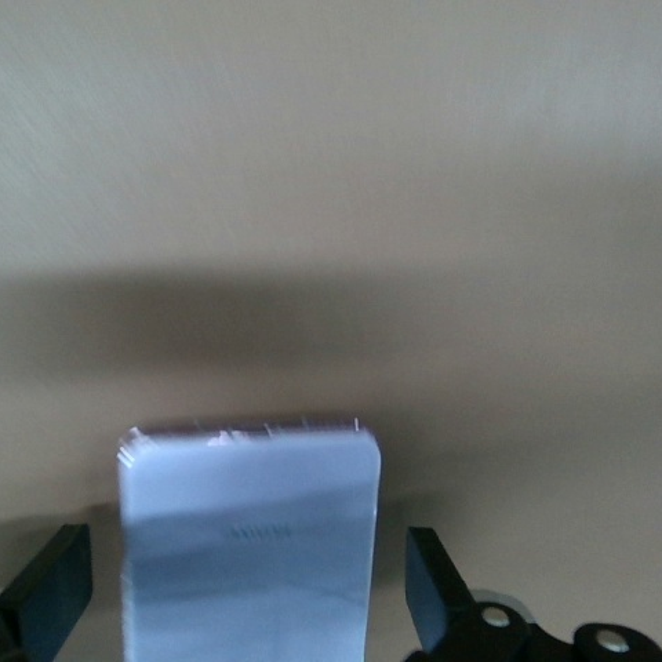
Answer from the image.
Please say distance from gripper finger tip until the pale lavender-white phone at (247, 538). approximately 1.3 cm
